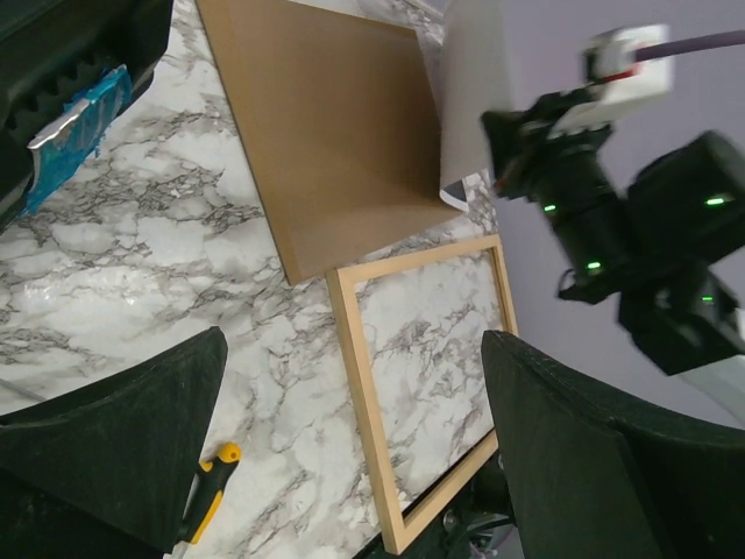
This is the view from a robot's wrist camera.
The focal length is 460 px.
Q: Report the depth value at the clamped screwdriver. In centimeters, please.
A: Roughly 36.8 centimeters from the viewpoint.
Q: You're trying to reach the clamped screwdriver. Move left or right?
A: The answer is left.
